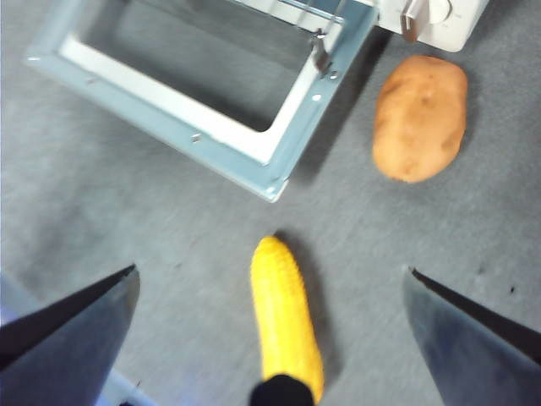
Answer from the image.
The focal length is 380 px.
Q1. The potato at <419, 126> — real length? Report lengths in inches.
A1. About 3.5 inches.

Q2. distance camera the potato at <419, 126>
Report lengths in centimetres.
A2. I'd say 25.7 centimetres.

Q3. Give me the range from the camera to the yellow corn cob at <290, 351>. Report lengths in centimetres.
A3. Approximately 28.5 centimetres.

